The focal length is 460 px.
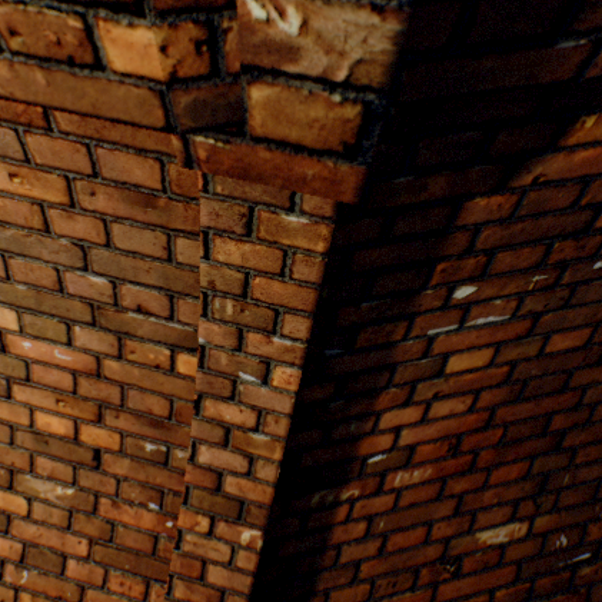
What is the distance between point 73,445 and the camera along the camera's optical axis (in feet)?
4.85

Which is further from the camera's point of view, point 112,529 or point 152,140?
point 112,529

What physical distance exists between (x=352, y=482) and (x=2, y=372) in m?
1.21

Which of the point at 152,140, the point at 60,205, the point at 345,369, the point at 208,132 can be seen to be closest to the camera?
the point at 208,132

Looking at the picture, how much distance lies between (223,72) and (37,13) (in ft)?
0.80

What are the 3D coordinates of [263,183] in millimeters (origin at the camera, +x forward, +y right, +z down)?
(829, -70, -215)

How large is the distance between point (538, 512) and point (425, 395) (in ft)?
2.54

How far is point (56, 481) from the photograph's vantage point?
5.04 ft

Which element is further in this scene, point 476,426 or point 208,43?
point 476,426

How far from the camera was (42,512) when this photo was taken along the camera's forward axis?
157 cm

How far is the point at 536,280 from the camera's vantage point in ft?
4.51

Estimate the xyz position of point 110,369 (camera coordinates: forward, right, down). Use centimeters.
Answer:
(132, -56, 20)

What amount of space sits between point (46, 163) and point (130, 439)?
2.89 ft

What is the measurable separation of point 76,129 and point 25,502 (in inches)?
53.8

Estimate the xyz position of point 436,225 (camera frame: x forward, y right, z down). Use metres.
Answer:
(1.15, 0.33, -0.19)

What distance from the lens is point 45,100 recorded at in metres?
0.70

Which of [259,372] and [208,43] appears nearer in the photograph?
[208,43]

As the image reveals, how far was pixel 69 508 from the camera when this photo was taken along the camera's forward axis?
1.56 m

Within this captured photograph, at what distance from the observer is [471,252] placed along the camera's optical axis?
1.24m

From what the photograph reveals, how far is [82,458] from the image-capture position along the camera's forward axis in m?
1.49

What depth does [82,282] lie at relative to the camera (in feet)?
3.82

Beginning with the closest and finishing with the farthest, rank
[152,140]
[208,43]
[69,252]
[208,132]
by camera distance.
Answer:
[208,43] < [208,132] < [152,140] < [69,252]

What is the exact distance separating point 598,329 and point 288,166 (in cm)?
132
